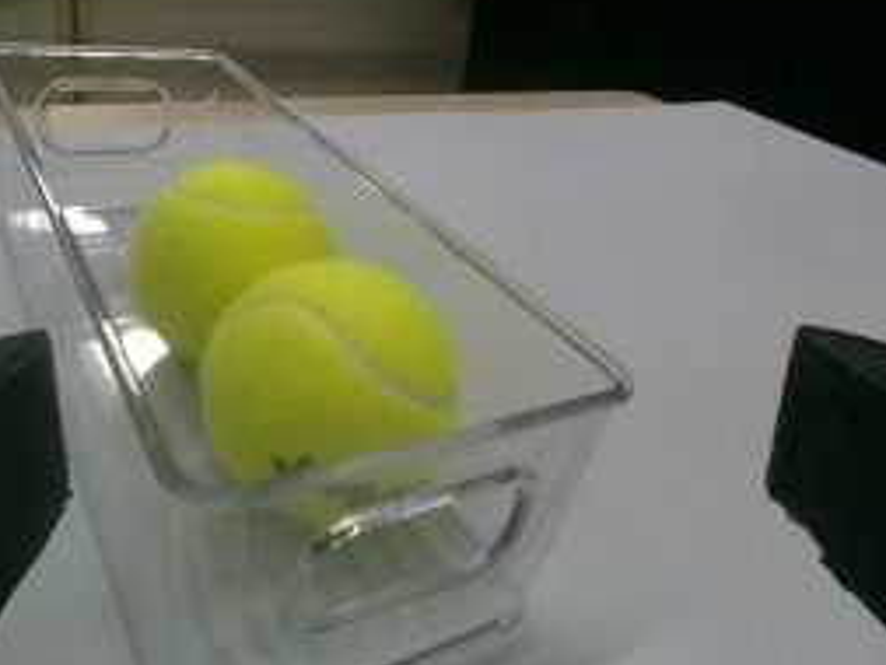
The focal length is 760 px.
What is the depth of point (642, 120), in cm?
60.8
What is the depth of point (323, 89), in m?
1.81
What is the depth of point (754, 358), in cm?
32.1
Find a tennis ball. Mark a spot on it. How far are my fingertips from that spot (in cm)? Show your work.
Where the fingertips would meet: at (404, 362), depth ≈ 11.4 cm
Tennis ball: at (229, 222), depth ≈ 21.8 cm
Ahead = object depth - fingertip depth = 21.8 - 11.4 = 10.4 cm
Right of the fingertips ≈ -4.1 cm
Down from the fingertips ≈ -3.3 cm
Distance = √(ahead² + right² + down²) = √(10.4² + (-4.1)² + (-3.3)²) = 11.7 cm
